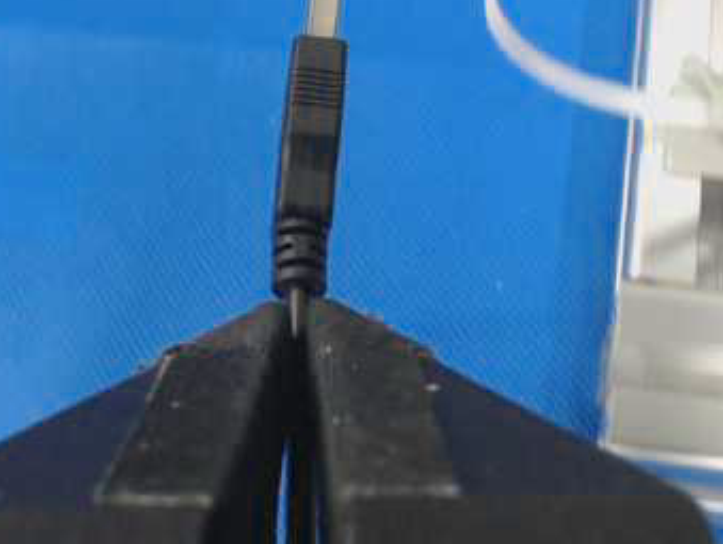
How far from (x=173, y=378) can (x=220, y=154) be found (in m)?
0.15

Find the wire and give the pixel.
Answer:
[310, 152]

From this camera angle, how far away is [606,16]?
27.3 cm

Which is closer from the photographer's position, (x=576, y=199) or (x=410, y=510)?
(x=410, y=510)

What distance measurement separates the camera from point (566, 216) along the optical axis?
252 millimetres

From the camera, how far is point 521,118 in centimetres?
26.3

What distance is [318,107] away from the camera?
6.51 inches

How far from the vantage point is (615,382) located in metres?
0.21

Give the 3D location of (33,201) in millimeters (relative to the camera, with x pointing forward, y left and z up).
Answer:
(261, 62, 13)

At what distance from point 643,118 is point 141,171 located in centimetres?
9.5

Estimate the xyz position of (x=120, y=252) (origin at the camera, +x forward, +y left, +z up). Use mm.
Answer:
(255, 45, 4)

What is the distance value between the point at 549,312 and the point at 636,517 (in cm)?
16.4

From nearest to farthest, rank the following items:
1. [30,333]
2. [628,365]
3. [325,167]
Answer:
[325,167] < [628,365] < [30,333]

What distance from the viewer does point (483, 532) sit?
7.9 cm

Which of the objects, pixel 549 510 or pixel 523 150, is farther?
pixel 523 150

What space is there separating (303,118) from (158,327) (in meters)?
0.09

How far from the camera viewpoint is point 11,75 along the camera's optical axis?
0.28 m

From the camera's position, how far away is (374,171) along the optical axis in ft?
0.85
